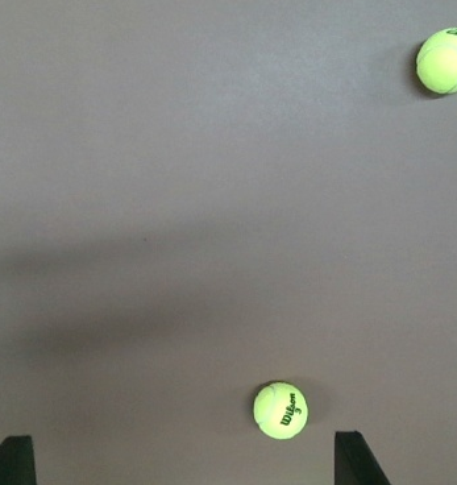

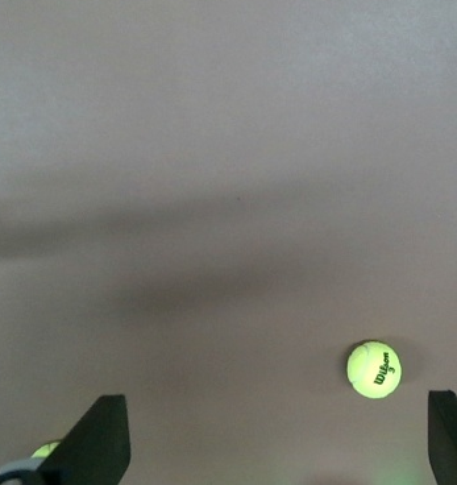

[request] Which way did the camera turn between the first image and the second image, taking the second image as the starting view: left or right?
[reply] Right
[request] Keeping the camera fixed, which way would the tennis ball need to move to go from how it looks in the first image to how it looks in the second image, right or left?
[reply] Right
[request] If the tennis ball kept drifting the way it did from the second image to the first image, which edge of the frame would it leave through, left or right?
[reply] Left
